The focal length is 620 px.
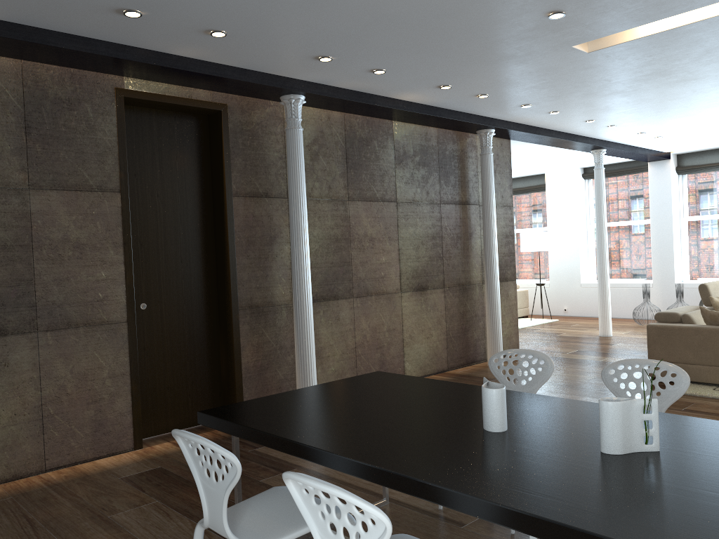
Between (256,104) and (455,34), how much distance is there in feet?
6.59

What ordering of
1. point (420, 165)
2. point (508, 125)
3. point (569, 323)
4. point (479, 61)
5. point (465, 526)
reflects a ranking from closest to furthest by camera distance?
1. point (465, 526)
2. point (479, 61)
3. point (420, 165)
4. point (508, 125)
5. point (569, 323)

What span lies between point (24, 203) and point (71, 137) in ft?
1.94

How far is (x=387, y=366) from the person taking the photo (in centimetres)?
675

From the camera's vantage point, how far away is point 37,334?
14.4ft

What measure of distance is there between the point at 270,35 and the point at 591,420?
3.31 m

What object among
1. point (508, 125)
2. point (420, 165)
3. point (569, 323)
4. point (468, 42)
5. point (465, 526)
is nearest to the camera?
point (465, 526)

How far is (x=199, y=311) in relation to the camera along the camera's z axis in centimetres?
549

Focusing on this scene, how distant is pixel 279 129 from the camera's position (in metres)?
5.83

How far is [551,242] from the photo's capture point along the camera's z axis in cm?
1179

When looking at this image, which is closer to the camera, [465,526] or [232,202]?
[465,526]

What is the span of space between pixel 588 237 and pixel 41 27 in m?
11.0

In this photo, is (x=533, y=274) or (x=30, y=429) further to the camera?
(x=533, y=274)

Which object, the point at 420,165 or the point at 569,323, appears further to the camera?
the point at 569,323

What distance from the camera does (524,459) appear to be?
204 cm

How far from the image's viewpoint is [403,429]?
247 cm

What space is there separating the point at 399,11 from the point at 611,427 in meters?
3.01

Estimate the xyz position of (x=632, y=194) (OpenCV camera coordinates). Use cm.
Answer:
(525, -144, 1199)

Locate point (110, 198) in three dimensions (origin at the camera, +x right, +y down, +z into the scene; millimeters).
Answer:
(-1896, -543, 4743)

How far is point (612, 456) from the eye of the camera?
6.66ft

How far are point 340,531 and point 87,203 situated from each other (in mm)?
3706

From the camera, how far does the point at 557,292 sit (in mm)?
12844

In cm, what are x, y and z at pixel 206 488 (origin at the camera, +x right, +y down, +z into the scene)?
(-56, 80, 228)
